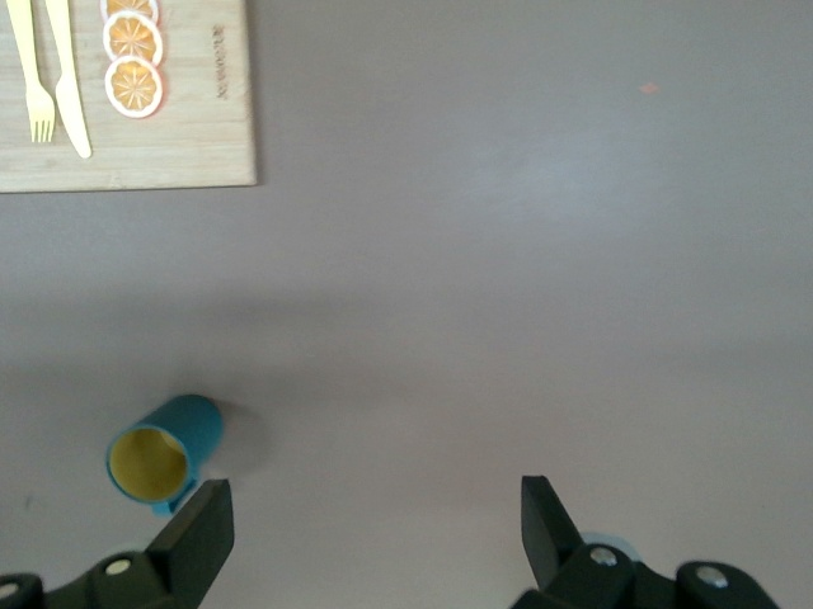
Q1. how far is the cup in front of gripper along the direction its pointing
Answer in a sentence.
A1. In the gripper's forward direction, the gap from the tips to the cup measures 33.7 cm.

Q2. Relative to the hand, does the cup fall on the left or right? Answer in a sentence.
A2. Horizontally, the cup is offset from the gripper to the left.

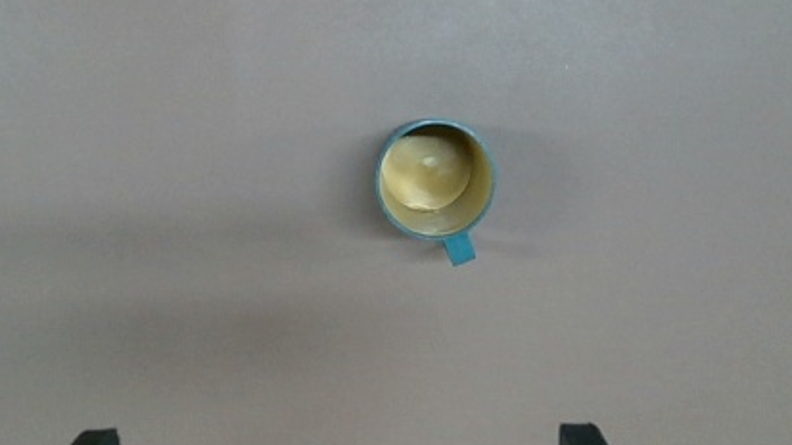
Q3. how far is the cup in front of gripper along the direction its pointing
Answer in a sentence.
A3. In the gripper's forward direction, the gap from the tips to the cup measures 43.0 cm.

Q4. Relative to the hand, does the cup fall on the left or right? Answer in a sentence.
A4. Horizontally, the cup is offset from the gripper to the right.

